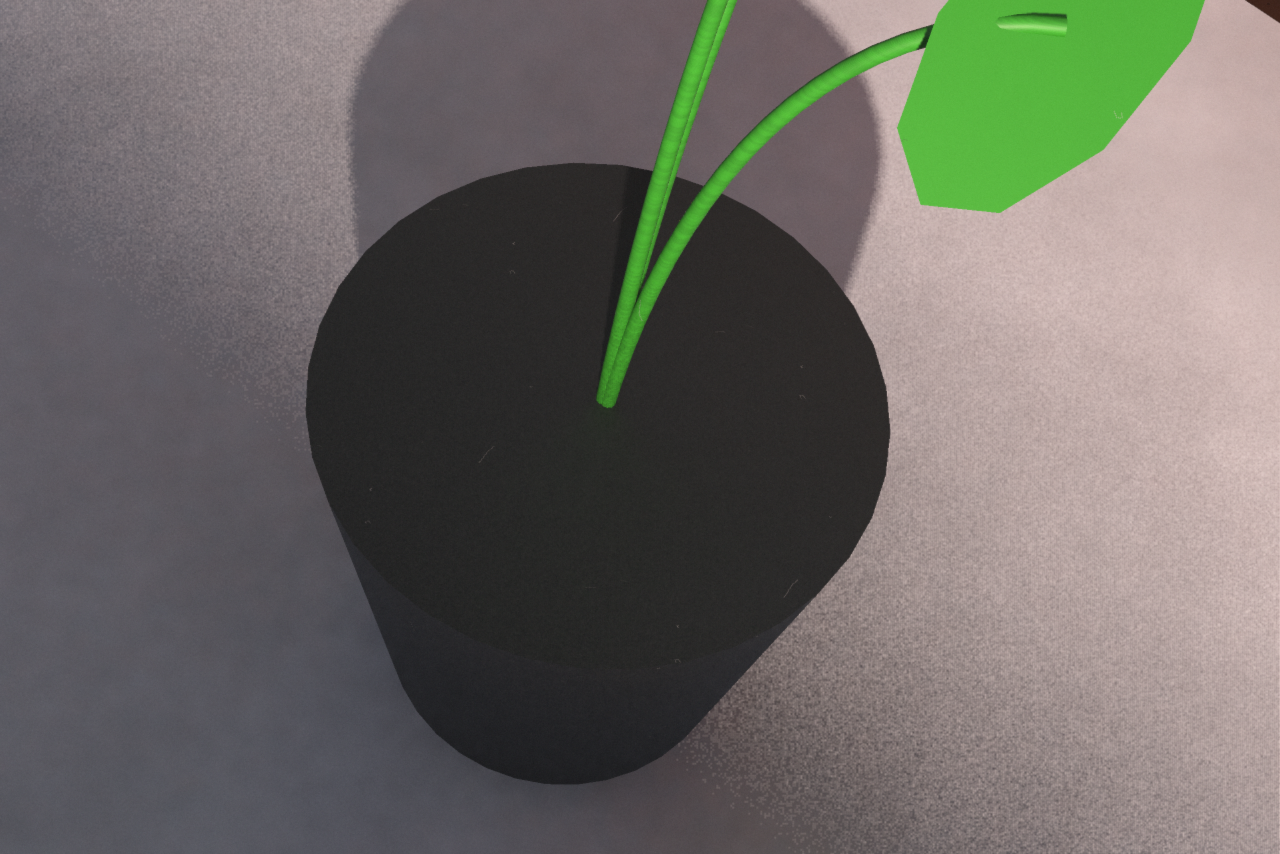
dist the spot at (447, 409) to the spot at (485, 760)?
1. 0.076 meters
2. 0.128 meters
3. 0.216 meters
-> 2. 0.128 meters
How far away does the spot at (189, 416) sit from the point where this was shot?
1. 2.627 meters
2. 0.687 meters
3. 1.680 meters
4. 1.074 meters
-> 2. 0.687 meters
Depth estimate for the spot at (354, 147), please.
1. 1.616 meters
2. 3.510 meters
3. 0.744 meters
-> 3. 0.744 meters
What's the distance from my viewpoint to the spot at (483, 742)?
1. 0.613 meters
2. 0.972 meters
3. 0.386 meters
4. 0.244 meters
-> 1. 0.613 meters
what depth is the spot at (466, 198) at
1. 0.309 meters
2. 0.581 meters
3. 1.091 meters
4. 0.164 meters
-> 2. 0.581 meters
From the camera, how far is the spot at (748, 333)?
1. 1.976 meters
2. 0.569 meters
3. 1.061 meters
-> 2. 0.569 meters
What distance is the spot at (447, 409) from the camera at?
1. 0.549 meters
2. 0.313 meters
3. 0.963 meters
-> 1. 0.549 meters
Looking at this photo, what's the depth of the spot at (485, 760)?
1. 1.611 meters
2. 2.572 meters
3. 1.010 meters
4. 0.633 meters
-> 4. 0.633 meters
